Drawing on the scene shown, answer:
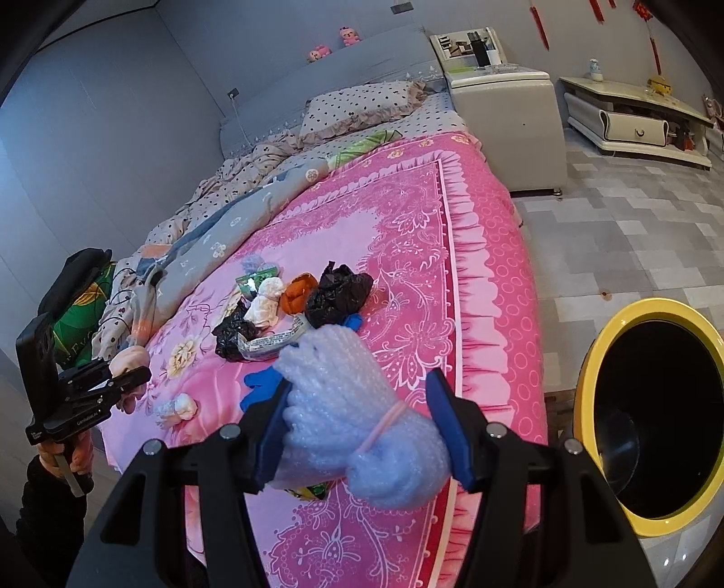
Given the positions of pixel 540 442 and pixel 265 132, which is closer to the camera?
pixel 540 442

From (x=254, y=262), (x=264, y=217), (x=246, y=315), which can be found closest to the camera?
(x=246, y=315)

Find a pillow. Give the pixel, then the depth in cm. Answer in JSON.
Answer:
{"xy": [362, 109], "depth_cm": 128.6}

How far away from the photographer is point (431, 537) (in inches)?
5.12

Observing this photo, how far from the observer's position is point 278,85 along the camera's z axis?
1.663 meters

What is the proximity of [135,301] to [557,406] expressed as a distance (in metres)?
1.104

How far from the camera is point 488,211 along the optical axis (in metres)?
0.351

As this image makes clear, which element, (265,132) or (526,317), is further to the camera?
(265,132)

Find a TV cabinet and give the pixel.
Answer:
(634,116)

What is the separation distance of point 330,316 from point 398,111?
1402 mm

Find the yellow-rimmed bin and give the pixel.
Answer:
(652,452)

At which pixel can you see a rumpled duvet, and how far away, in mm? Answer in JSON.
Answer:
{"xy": [204, 234], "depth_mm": 909}

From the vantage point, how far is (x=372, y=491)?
0.081 metres

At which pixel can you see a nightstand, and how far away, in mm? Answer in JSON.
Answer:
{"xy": [506, 116], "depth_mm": 820}

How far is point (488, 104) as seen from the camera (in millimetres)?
808

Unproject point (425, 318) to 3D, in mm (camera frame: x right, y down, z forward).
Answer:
(63, 10, 274)

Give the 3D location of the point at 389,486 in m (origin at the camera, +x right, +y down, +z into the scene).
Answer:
(0.009, 0.059, 0.079)

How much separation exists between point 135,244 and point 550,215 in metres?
2.458

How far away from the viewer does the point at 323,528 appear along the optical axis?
160 millimetres

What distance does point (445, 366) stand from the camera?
0.224m

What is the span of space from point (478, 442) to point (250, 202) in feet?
3.172

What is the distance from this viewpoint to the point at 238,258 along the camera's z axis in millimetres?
667
